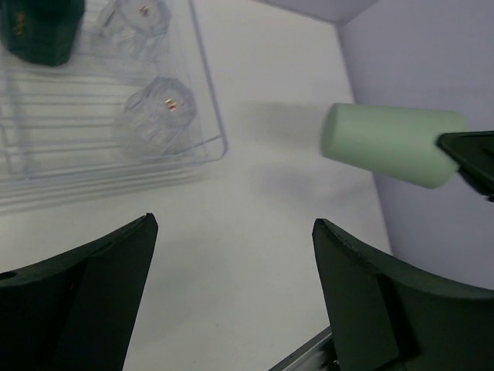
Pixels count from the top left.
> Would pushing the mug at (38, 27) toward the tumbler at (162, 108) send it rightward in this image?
yes
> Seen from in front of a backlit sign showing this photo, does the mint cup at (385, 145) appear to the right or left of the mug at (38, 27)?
right
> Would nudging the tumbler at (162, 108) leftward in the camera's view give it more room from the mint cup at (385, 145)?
yes
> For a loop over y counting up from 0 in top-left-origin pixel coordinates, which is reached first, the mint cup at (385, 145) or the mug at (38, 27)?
the mug
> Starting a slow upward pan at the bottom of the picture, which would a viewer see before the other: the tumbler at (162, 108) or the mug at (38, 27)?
the tumbler
